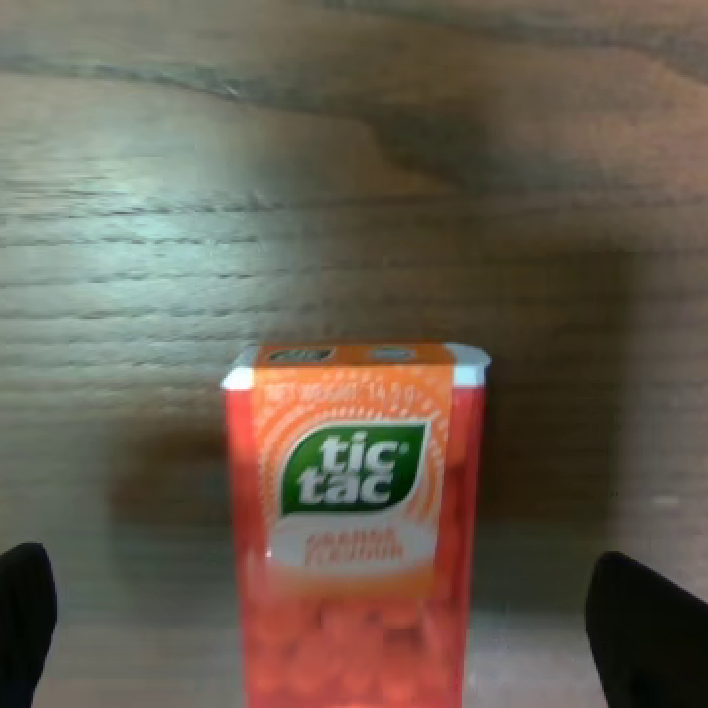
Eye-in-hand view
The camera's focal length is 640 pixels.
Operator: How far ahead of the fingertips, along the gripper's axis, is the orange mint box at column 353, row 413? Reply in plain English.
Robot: The orange mint box is 1.0 cm ahead.
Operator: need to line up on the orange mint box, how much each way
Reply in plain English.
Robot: 0.6 cm right and 2.6 cm up should do it.
